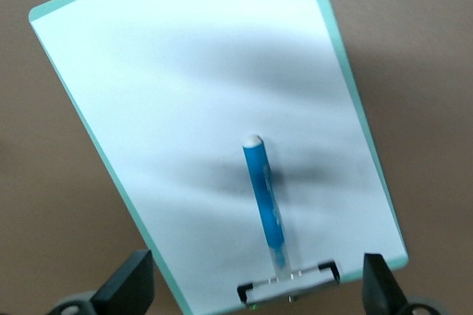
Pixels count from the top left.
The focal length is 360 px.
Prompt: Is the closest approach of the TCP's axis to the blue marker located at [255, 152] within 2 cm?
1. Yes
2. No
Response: 2. No

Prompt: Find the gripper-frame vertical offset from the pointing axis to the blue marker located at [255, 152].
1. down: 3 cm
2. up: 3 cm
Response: 2. up: 3 cm

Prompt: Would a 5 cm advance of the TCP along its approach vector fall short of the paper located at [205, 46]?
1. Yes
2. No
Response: 1. Yes

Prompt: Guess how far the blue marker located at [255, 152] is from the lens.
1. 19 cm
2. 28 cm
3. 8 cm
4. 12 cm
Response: 2. 28 cm

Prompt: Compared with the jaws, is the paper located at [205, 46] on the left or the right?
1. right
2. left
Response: 2. left

